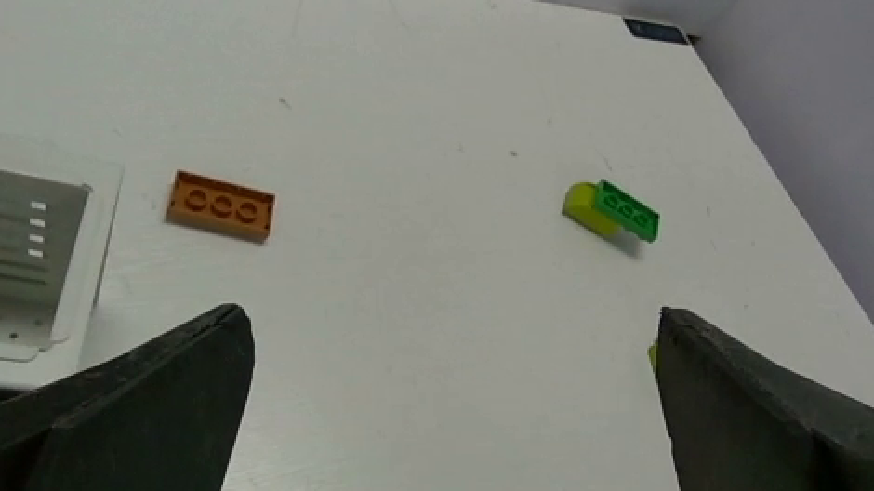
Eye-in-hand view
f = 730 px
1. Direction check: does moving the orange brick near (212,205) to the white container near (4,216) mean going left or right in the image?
left
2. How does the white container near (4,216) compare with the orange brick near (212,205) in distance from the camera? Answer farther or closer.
closer
